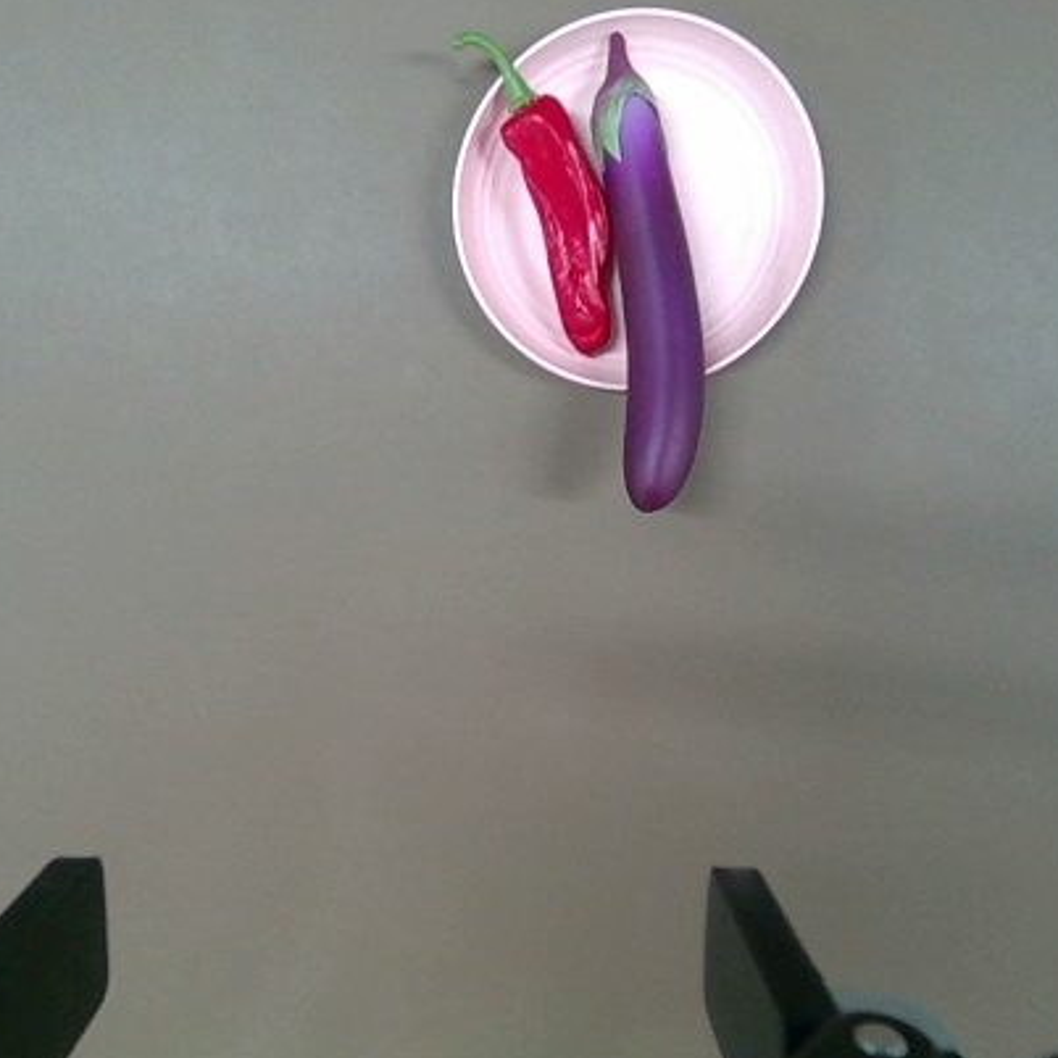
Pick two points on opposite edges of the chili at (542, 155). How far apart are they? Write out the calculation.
Actual size ≈ 15.7 cm
Edges: (504, 54), (612, 336)
Size in pixels = √((612 - 504)² + (336 - 54)²) = 302 px
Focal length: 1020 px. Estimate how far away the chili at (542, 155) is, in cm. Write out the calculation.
Distance = focal length × actual size / size in pixels = 1020 × 15.7 / 302 = 53.0 cm
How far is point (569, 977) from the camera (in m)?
0.664
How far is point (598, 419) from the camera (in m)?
0.595
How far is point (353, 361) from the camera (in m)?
0.596
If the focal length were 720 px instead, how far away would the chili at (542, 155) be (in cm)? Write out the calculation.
Distance = focal length × actual size / size in pixels = 720 × 15.7 / 302 = 37.4 cm
